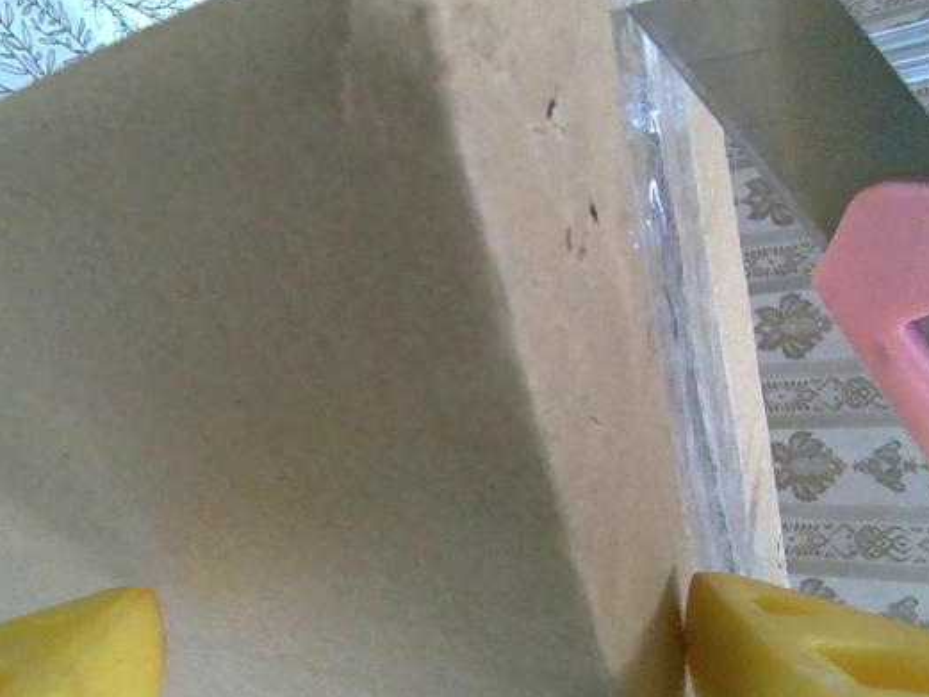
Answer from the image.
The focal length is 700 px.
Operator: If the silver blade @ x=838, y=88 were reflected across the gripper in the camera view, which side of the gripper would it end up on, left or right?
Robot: Left
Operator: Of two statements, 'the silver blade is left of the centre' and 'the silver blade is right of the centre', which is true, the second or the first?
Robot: The second
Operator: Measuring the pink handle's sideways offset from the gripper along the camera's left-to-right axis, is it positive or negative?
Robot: Positive
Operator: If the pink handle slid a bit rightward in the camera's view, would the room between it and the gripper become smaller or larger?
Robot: Larger
